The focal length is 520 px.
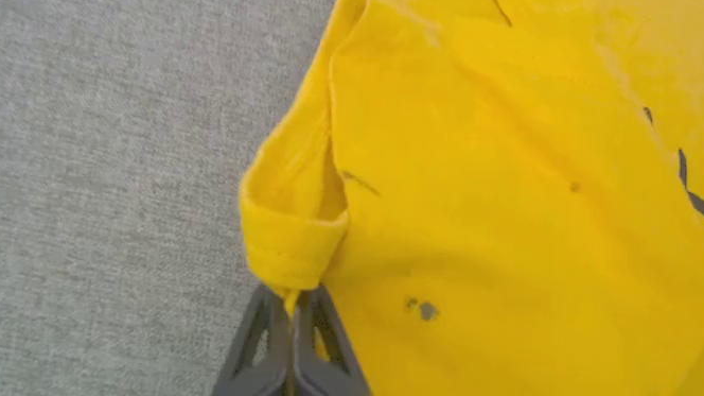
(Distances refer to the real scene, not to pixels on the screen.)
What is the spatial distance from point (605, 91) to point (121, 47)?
0.495 feet

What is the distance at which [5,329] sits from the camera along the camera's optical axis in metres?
0.104

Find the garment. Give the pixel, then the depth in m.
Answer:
[534, 277], 0.144 m

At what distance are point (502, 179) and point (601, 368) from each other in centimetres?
5.7

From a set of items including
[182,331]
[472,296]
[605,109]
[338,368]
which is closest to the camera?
[338,368]

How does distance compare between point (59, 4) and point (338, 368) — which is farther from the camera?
point (59, 4)

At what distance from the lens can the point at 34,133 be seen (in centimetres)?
11.9

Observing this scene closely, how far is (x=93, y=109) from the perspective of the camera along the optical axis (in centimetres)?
12.6

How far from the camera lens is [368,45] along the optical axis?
5.97 inches

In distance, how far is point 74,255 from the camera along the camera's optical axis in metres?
0.113

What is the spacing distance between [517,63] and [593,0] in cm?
6.2

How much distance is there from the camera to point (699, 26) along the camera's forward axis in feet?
0.791

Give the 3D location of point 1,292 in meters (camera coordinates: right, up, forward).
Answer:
(-0.076, -0.020, 0.106)

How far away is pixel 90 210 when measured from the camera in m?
0.118

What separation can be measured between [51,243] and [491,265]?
0.352ft

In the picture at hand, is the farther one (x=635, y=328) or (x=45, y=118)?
(x=635, y=328)

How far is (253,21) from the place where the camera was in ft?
0.504

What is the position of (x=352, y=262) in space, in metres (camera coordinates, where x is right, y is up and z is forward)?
(0.000, -0.016, 0.125)
